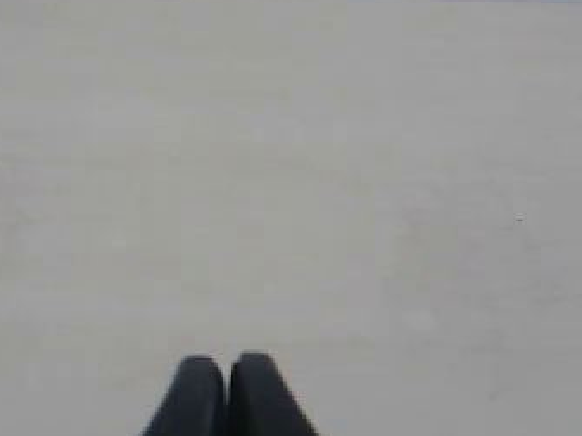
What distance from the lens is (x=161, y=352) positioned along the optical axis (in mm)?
342

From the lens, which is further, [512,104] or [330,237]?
[512,104]

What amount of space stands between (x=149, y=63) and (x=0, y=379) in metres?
0.276

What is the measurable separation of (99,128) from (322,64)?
6.36 inches

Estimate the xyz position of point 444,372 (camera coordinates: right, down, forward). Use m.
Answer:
(0.061, 0.061, 0.346)

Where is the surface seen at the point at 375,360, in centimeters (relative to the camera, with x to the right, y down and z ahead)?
(3.4, 5.7, 34.8)

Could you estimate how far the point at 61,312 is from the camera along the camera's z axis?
35.5cm

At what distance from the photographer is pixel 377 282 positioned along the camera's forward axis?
386 millimetres

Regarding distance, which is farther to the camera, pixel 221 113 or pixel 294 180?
pixel 221 113

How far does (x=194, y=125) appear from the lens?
19.20 inches

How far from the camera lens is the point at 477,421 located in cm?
32.7

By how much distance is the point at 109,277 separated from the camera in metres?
0.375

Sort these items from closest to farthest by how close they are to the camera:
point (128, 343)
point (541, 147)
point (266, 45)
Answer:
point (128, 343) → point (541, 147) → point (266, 45)

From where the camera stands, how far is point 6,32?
0.570 meters

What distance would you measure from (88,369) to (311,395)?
0.286ft

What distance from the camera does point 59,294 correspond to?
36.4 cm

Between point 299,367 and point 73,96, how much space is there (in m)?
0.251

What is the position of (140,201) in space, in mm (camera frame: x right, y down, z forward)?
(-76, -8, 424)

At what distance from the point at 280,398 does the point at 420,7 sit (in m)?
0.585

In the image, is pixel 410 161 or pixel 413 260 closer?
pixel 413 260

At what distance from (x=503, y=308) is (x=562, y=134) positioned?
168 mm

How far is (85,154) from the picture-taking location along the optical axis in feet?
1.491

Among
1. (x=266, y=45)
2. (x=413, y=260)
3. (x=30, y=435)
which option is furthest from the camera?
(x=266, y=45)
